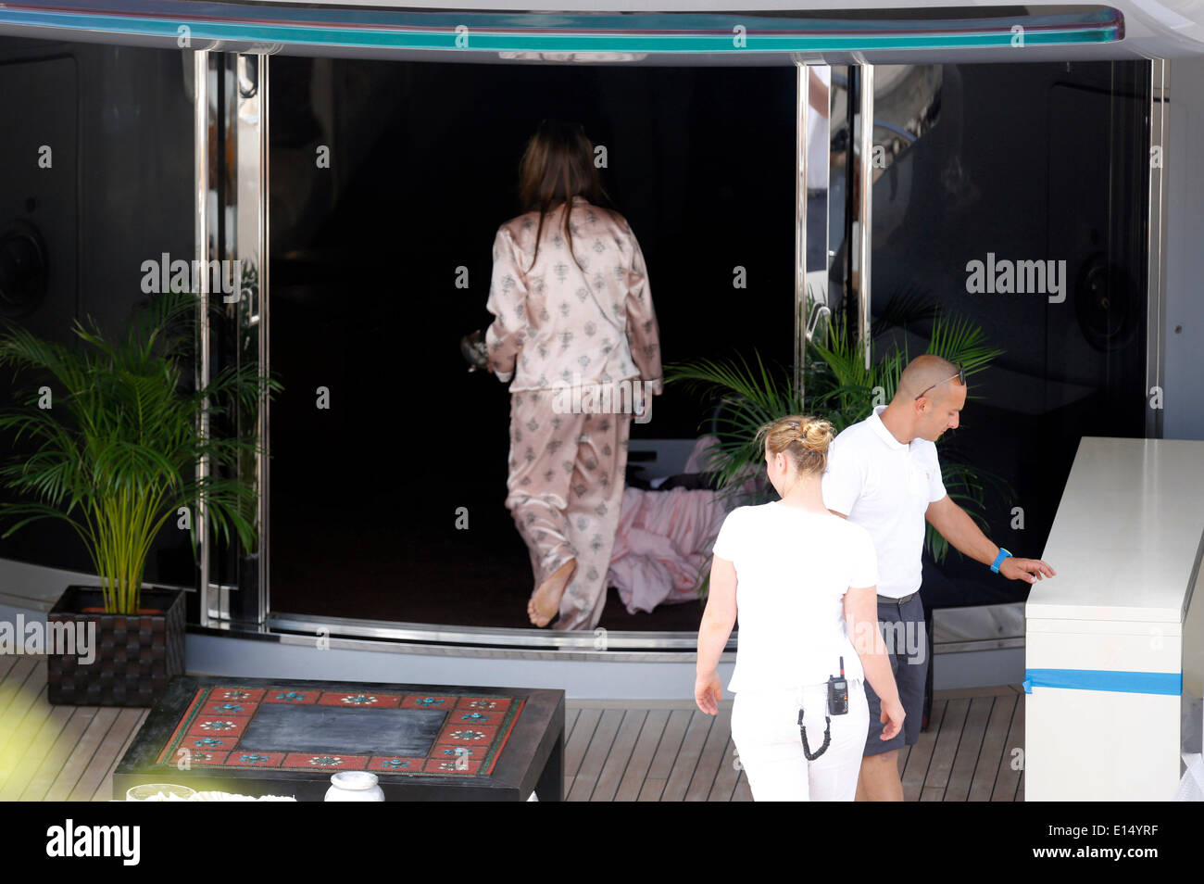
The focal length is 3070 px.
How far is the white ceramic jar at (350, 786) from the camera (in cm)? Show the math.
Edge pixels: (324, 796), (384, 796)
Real span ≈ 12.8 cm
Span in pixels = 384 − 324 = 60 px
Depth = focal length × real span / span in pixels = 3070 × 12.8 / 60 = 654.9 cm
